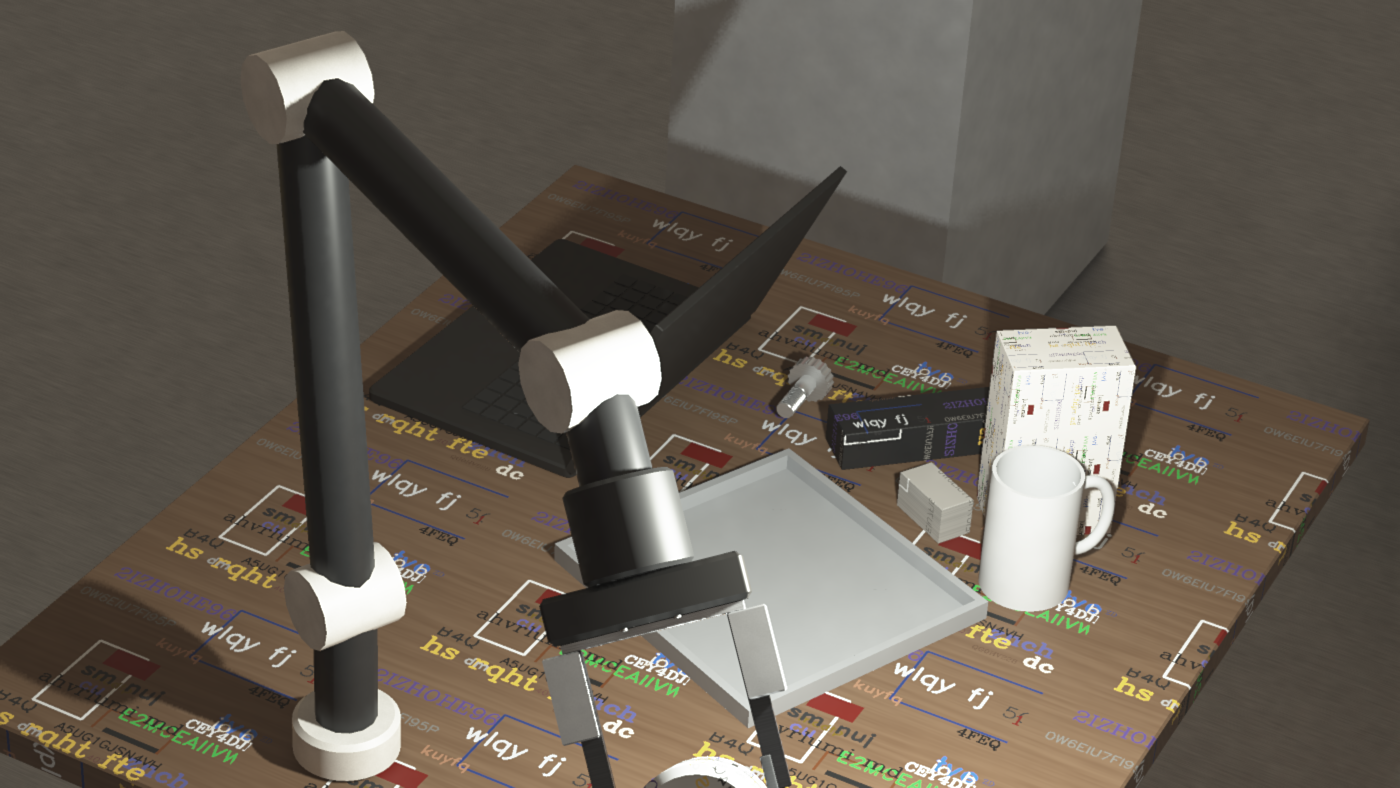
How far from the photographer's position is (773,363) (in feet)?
9.483

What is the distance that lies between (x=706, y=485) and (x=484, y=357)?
0.268 meters

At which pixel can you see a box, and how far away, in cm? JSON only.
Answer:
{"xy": [1061, 403], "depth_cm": 262.0}

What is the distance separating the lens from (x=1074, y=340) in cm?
263.7

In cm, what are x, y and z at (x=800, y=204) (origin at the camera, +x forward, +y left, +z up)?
(276.3, -8.5, 16.1)

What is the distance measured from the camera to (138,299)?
418.2 centimetres

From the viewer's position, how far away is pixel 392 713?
7.912 feet

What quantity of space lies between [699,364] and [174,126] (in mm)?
1862

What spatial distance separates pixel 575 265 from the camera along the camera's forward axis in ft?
9.799

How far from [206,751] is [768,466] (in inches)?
22.38

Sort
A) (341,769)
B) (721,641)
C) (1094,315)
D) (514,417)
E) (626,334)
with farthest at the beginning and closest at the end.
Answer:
(1094,315) → (514,417) → (721,641) → (341,769) → (626,334)

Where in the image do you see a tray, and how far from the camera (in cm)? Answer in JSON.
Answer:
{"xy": [808, 584], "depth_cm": 262.1}

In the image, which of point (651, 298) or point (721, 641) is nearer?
point (721, 641)

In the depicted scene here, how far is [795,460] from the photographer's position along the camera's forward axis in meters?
2.739

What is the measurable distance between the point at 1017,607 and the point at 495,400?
0.498 meters

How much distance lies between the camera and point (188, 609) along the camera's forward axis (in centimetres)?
255.7

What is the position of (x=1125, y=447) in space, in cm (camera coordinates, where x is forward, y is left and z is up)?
(281.0, -36.8, -4.6)

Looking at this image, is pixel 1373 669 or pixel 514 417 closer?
pixel 514 417

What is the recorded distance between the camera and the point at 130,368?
4051 mm
